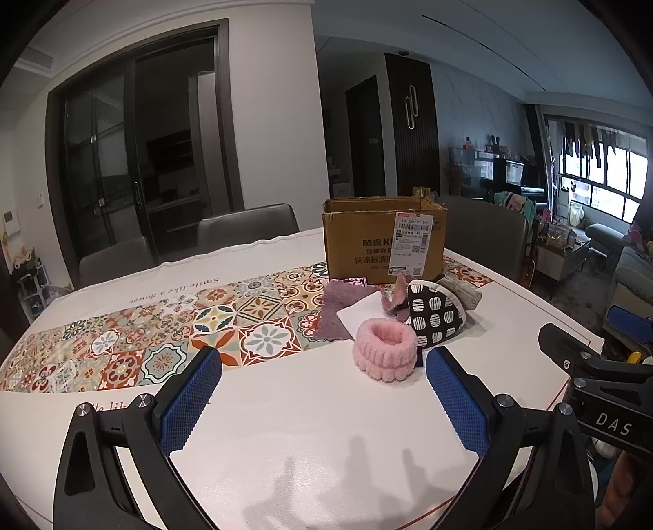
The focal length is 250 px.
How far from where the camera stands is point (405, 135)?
95.00 inches

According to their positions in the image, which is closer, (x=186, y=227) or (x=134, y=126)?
(x=134, y=126)

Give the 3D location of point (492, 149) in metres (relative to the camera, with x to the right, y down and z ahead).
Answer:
(2.547, -1.925, 2.779)

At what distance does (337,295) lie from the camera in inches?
16.76

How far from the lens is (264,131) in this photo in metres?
1.372

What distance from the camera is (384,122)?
248.8cm

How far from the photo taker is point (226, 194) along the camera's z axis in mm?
1535

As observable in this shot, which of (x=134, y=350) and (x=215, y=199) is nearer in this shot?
(x=134, y=350)

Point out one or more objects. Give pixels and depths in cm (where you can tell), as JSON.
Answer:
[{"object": "purple cloth", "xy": [335, 323], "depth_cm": 37.9}, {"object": "table", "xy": [310, 424], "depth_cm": 23.6}, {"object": "black-and-white patterned pouch", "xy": [435, 316], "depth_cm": 31.5}, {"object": "pink fluffy band", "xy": [386, 351]}, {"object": "open cardboard box", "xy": [384, 241], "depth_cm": 44.7}]

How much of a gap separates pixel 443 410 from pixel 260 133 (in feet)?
5.406

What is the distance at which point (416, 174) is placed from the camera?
8.692ft

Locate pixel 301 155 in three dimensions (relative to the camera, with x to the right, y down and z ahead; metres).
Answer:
(-0.146, -0.803, 1.518)

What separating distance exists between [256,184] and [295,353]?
141.8 cm

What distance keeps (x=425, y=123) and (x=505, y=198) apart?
1843 millimetres

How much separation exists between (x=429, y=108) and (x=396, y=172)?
0.995 metres

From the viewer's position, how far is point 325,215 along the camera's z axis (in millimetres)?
434

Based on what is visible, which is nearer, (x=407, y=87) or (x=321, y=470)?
(x=321, y=470)

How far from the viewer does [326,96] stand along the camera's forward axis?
3.479 metres
